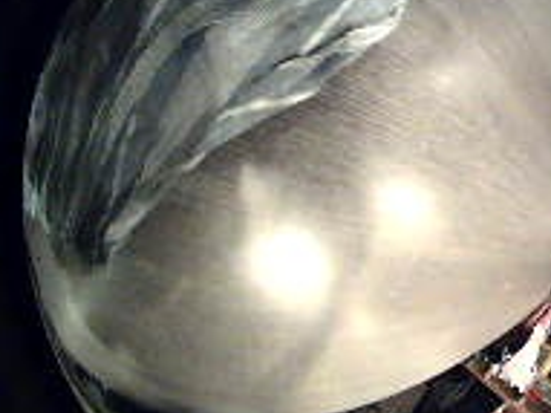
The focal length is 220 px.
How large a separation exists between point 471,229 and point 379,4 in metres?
0.151

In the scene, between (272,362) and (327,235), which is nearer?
(327,235)

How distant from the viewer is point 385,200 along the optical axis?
0.321 feet

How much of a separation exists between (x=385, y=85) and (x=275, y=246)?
8.8 cm

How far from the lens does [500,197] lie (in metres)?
0.099

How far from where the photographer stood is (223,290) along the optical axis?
0.361 feet

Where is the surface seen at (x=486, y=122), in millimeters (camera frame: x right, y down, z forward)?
(121, -55, 82)

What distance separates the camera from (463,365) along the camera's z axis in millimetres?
1228

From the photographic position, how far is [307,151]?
91 mm

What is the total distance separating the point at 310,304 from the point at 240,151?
3.18 inches

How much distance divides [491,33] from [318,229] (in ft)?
0.537

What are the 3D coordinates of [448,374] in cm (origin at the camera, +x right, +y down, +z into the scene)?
(117.9, 151.2, 116.8)

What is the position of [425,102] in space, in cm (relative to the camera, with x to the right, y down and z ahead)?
(6.8, -5.4, 8.2)

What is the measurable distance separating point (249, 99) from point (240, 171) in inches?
1.09

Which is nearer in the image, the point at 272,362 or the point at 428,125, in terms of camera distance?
the point at 428,125

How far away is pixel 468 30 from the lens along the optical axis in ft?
0.216

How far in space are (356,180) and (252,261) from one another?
0.196 ft

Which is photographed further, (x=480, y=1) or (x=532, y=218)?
(x=532, y=218)

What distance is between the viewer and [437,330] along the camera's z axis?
135mm

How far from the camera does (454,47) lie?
7.1 cm

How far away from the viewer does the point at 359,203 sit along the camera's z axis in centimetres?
9.8
